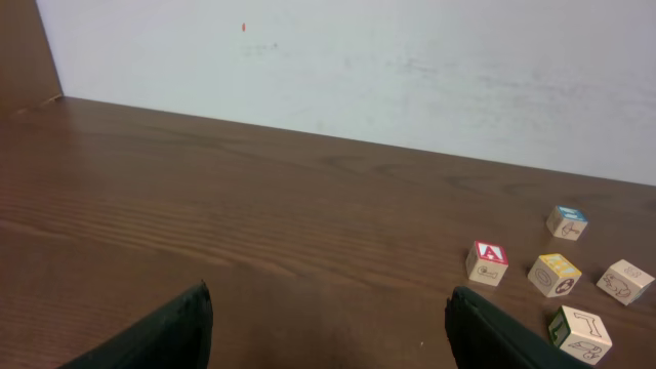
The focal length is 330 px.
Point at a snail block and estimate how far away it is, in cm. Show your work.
Location: (486, 262)
Edge pixels: (481, 282), (491, 245)
Span in pixels = sqrt((491 - 481)**2 + (282 - 245)**2) = 38 px
True span ~ 3.9 cm
Depth = focal length * true span / span in pixels = 330 * 3.9 / 38 = 33.9 cm
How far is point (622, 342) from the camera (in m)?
0.299
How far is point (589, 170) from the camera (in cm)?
59.3
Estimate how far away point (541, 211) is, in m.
0.474
